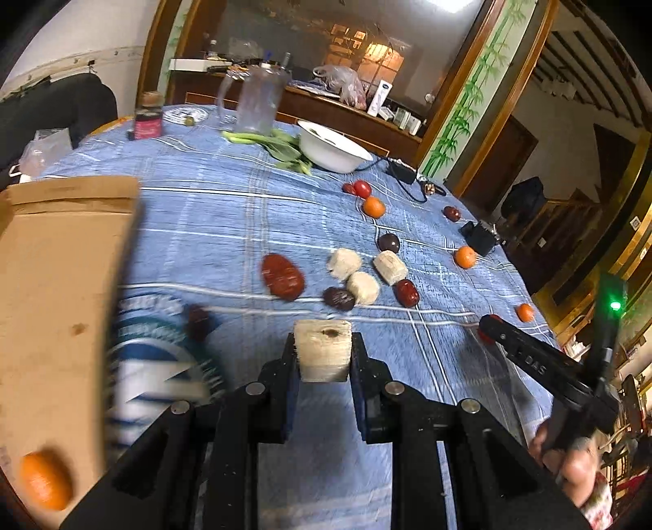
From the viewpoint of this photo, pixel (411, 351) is 0.21m away.
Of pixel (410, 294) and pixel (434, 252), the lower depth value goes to pixel (410, 294).
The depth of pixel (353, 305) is 0.21m.
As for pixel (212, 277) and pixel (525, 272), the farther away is pixel (525, 272).
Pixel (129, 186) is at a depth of 0.17m.
